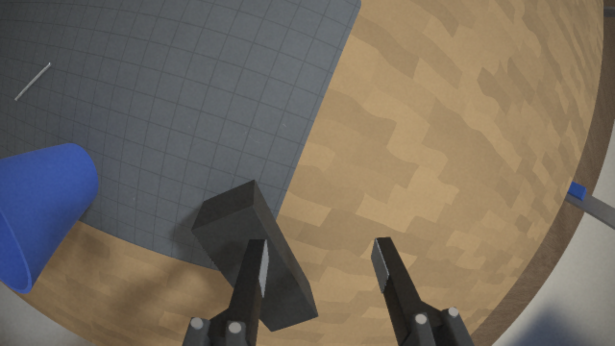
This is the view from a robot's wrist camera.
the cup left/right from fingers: left 15 cm
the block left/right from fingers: left 5 cm
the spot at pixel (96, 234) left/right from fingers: left 20 cm
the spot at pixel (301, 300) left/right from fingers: left 1 cm
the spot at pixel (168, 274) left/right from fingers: left 13 cm
